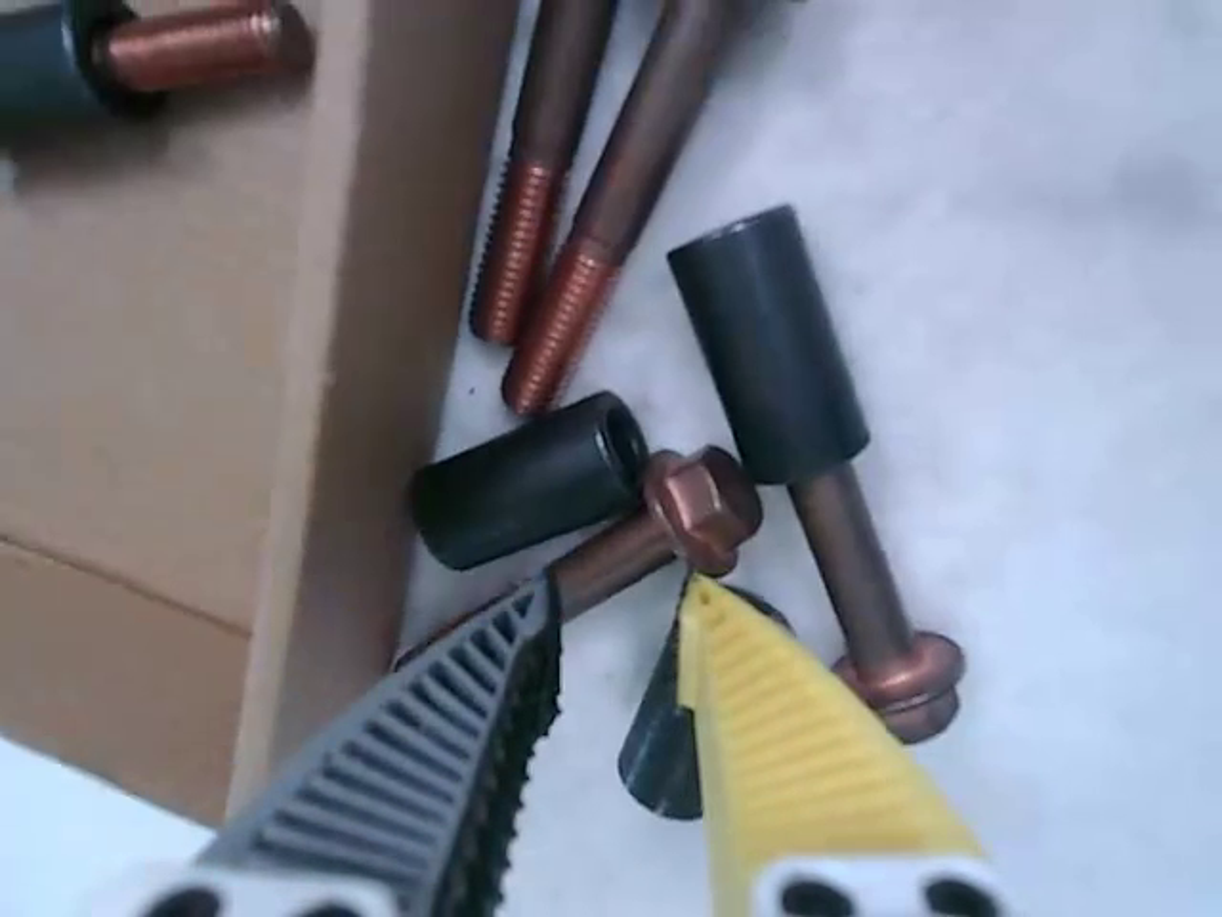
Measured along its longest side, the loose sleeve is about 4.1cm.
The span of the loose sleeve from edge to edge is 1.9cm.
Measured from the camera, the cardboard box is 11.1cm away.
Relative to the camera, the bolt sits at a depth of 12.8cm.
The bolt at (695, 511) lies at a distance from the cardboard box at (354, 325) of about 5.5cm.
